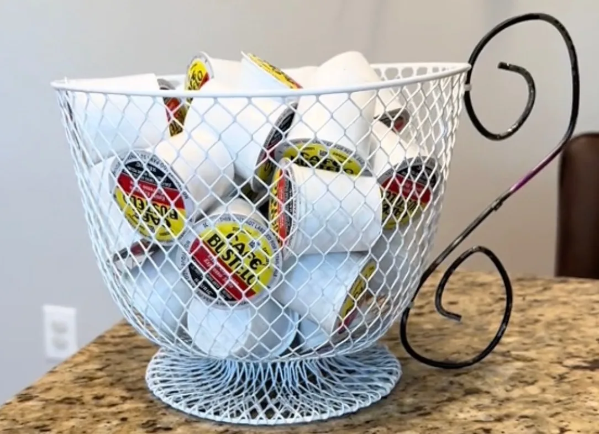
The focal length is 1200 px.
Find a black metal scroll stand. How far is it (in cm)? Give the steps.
Position in the image: (500, 197)
Edge pixels: (440, 365), (550, 15)
Size in the image = √((550 - 440)² + (365 - 15)²) = 367 px
True size ≈ 21.7 cm
Depth = focal length · true size / size in the image = 1200 · 21.7 / 367 = 71.0 cm
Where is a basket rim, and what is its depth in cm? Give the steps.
Position in the image: (275, 92)
Edge pixels: (56, 89), (469, 68)
Size in the image = √((469 - 56)² + (89 - 68)²) = 414 px
True size ≈ 20.8 cm
Depth = focal length · true size / size in the image = 1200 · 20.8 / 414 = 60.3 cm
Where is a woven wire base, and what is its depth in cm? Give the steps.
Position in the image: (273, 385)
Edge pixels: (151, 389), (395, 384)
Size in the image = √((395 - 151)² + (389 - 384)²) = 244 px
True size ≈ 13.8 cm
Depth = focal length · true size / size in the image = 1200 · 13.8 / 244 = 67.9 cm
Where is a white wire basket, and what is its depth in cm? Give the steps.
Position in the image: (265, 225)
Edge pixels: (106, 281), (448, 162)
Size in the image = √((448 - 106)² + (281 - 162)²) = 362 px
True size ≈ 19.2 cm
Depth = focal length · true size / size in the image = 1200 · 19.2 / 362 = 63.6 cm
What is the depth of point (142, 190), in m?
0.620
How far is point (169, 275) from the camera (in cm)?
65.1
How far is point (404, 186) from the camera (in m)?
0.641
